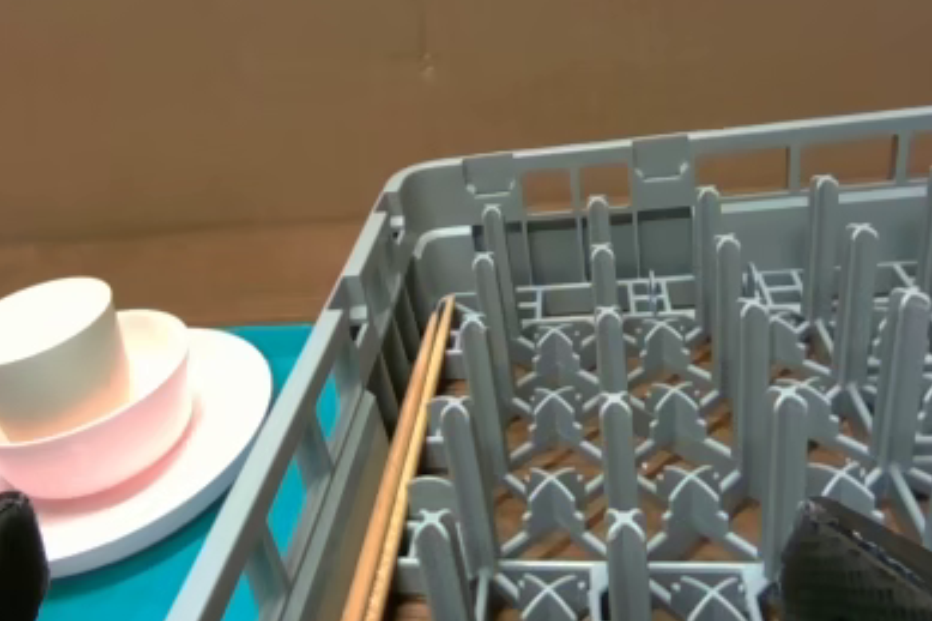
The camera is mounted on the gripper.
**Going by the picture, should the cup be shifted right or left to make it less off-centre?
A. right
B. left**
A

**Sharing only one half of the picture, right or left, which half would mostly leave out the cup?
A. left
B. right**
B

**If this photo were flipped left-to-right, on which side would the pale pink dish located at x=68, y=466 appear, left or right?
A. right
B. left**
A

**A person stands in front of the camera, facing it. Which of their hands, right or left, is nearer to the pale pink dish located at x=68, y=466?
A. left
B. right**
B

